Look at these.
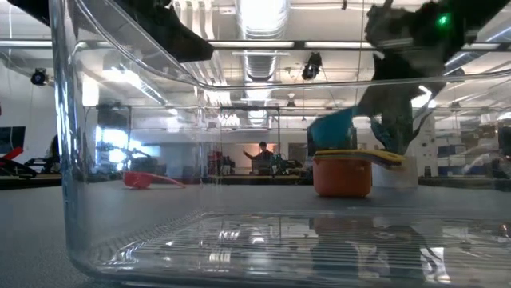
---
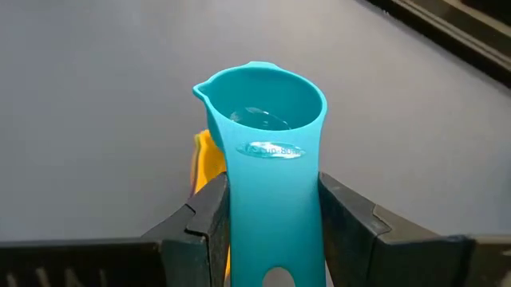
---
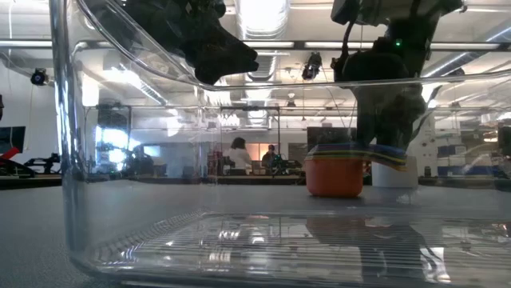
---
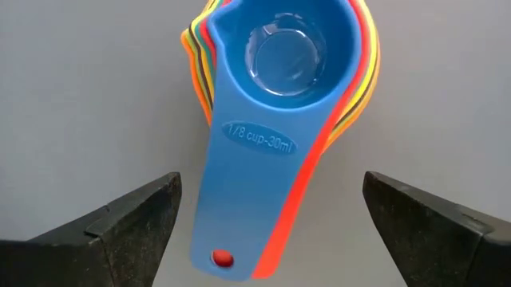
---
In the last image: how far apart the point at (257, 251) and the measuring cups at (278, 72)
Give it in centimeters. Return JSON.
{"value_cm": 7.9}
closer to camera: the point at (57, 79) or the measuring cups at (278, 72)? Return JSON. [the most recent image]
{"value": "measuring cups at (278, 72)"}
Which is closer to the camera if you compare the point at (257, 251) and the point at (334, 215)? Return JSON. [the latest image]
{"value": "point at (257, 251)"}
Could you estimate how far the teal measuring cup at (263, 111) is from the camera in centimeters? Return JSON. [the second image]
{"value_cm": 16.0}
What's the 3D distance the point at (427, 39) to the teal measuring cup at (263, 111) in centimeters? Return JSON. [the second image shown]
{"value_cm": 31.8}
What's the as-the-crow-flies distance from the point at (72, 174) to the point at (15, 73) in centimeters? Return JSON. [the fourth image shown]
{"value_cm": 7.9}
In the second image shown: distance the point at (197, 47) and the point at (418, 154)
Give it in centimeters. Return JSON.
{"value_cm": 26.7}
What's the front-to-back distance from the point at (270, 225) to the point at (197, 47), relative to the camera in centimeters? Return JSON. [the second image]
{"value_cm": 22.0}
